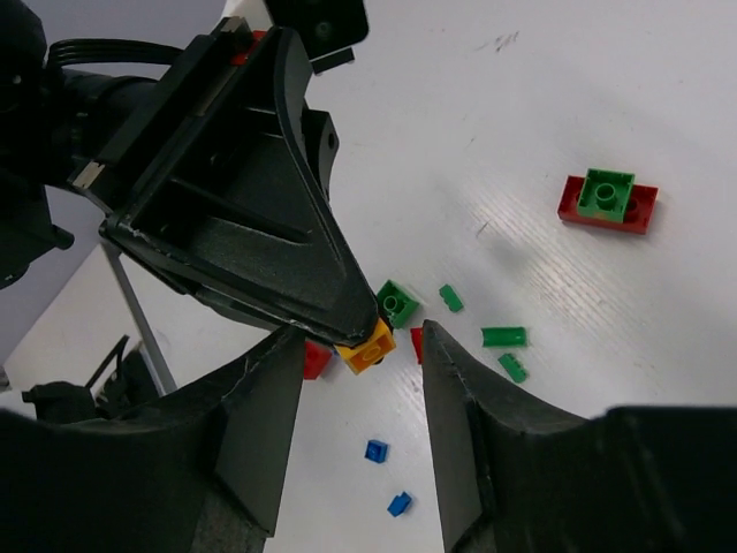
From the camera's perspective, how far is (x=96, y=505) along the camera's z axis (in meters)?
0.048

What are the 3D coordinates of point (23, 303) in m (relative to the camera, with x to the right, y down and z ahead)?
(-0.530, 0.044, 0.670)

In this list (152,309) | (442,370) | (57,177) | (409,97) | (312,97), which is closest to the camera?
(442,370)

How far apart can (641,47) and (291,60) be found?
0.343 m

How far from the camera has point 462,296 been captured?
0.400 metres

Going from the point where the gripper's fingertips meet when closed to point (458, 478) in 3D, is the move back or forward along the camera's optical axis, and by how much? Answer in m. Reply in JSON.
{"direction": "back", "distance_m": 0.068}

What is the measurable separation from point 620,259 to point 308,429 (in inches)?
12.54

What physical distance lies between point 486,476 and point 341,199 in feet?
1.445

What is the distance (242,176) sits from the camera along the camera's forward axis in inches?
6.32

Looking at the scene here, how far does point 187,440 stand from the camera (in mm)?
62

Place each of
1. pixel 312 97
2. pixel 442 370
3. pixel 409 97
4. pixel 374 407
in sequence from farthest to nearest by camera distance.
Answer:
pixel 312 97 > pixel 409 97 > pixel 374 407 > pixel 442 370

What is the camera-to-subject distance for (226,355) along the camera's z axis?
0.514 metres

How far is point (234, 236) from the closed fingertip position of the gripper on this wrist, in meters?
0.052

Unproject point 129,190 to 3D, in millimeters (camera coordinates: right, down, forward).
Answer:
(-82, -28, 148)

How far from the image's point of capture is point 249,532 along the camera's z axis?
90mm

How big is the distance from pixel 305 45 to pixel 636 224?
0.264m

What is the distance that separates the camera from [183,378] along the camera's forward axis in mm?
539

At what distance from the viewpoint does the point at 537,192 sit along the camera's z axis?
0.388 meters

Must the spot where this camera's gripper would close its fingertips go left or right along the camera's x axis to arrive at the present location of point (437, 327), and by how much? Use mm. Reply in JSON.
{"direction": "right", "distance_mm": 23}

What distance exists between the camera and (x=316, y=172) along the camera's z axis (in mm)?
192

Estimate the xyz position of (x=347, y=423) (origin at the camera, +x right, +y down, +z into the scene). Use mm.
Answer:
(-29, 140, 425)

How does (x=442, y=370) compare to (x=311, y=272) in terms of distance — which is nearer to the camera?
(x=442, y=370)

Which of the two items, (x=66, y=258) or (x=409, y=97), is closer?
(x=409, y=97)

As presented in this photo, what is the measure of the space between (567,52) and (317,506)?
475 millimetres

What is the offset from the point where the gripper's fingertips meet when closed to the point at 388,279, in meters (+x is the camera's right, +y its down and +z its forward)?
(0.016, -0.013, 0.288)

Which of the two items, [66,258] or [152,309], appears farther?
[66,258]

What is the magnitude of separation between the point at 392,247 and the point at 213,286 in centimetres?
30.8
